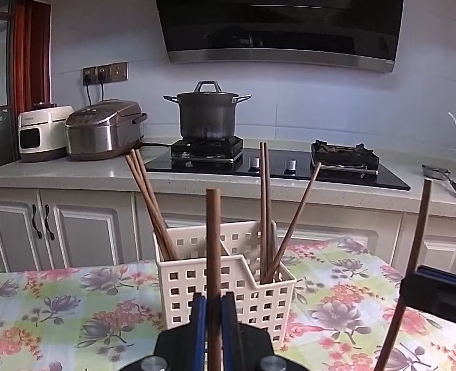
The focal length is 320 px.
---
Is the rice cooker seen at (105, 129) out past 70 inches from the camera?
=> No.
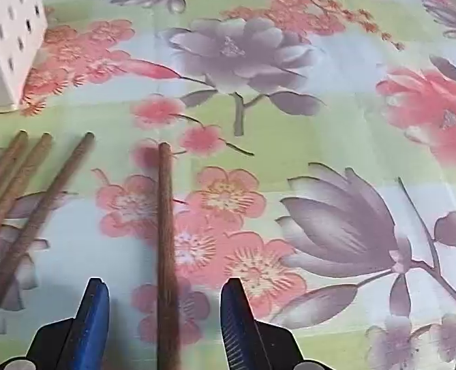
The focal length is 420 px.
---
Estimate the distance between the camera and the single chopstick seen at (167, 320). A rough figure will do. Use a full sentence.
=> From where the picture was taken, the single chopstick seen at (167, 320) is about 5 inches away.
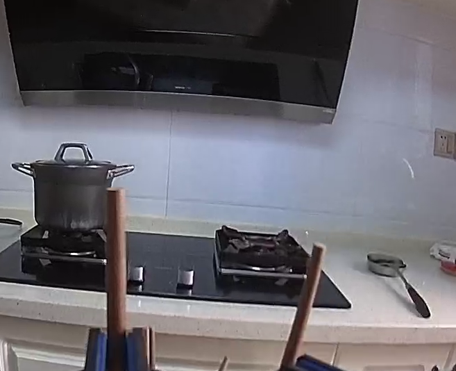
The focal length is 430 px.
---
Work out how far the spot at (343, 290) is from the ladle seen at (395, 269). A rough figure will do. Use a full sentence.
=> The segment joining the spot at (343, 290) and the ladle seen at (395, 269) has a length of 9 inches.
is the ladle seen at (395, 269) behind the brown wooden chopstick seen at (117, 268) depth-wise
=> Yes.
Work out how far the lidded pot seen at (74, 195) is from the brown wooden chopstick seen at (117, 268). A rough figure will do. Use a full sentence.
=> The brown wooden chopstick seen at (117, 268) lies at a distance from the lidded pot seen at (74, 195) of about 34 inches.
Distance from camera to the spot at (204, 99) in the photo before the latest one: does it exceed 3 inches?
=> Yes.
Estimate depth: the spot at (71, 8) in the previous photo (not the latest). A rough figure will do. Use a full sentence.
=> The z-distance from the camera to the spot at (71, 8) in the previous photo (not the latest) is 10 inches.
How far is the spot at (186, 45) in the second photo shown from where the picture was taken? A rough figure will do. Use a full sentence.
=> Measured from the camera, the spot at (186, 45) in the second photo shown is 9 inches away.
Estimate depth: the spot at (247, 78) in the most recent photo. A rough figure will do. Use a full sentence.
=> The distance from the camera to the spot at (247, 78) in the most recent photo is 45 inches.
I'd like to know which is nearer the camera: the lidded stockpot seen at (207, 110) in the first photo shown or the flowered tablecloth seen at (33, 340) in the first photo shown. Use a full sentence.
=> In the comparison between the lidded stockpot seen at (207, 110) in the first photo shown and the flowered tablecloth seen at (33, 340) in the first photo shown, the closer to the camera is the flowered tablecloth.
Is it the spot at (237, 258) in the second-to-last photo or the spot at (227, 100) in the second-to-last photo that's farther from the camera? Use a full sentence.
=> Given the spot at (237, 258) in the second-to-last photo and the spot at (227, 100) in the second-to-last photo, the farther one from the lens is the spot at (227, 100) in the second-to-last photo.
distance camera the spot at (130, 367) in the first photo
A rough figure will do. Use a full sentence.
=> Along the camera's viewing axis, the spot at (130, 367) in the first photo is 3 inches out.
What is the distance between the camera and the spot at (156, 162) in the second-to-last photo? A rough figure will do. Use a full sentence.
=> The depth of the spot at (156, 162) in the second-to-last photo is 7 inches.
